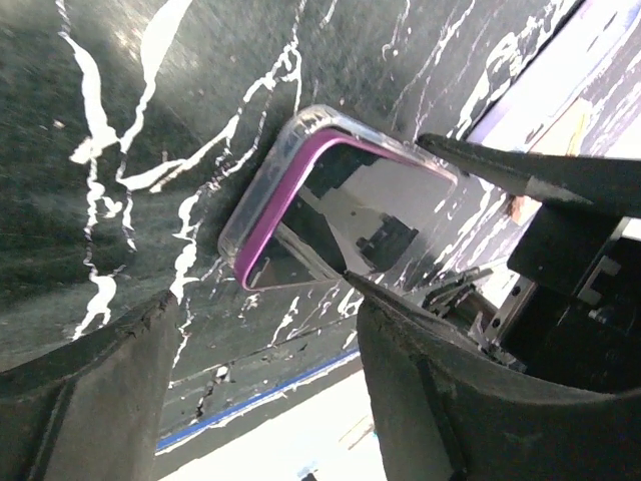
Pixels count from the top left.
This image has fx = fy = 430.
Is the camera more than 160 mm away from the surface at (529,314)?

yes

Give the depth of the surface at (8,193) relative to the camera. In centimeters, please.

approximately 10.2 cm

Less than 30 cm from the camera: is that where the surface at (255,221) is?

yes

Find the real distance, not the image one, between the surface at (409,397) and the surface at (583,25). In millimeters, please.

approximately 293 mm

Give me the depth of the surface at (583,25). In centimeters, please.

approximately 28.3 cm

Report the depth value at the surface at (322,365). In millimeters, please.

approximately 394 mm

